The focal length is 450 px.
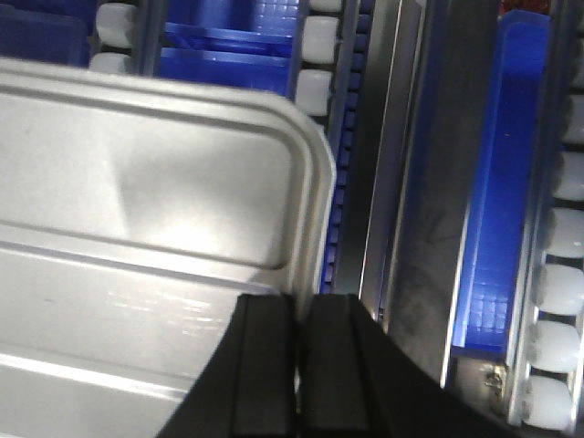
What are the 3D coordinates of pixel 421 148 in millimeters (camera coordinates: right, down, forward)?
(79, -34, 276)

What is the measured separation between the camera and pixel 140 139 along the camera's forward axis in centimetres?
12.9

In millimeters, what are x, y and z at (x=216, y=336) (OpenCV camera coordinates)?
(-23, 40, 137)

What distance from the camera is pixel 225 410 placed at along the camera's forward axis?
0.073 metres

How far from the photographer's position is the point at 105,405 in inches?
5.76

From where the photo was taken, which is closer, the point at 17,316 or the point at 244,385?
the point at 244,385

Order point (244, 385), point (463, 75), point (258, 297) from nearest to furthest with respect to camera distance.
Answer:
point (244, 385) < point (258, 297) < point (463, 75)

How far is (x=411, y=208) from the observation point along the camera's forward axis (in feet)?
0.888

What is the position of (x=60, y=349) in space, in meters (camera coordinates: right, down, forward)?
(-0.074, 0.047, 0.146)

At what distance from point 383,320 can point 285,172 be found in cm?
17.1

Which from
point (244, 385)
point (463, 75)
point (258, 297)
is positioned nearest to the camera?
point (244, 385)

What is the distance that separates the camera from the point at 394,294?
265mm

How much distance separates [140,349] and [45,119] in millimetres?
75

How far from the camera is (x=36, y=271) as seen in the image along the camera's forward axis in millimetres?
142

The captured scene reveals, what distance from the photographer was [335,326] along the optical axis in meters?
0.097

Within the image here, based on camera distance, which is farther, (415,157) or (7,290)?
(415,157)

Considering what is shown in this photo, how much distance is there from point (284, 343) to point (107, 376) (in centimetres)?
8.3

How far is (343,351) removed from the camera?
0.090m

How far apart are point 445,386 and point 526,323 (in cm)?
6.0

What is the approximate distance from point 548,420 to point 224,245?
23.5cm

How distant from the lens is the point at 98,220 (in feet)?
0.446

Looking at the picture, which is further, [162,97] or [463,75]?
[463,75]

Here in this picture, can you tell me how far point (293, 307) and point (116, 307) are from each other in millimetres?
62
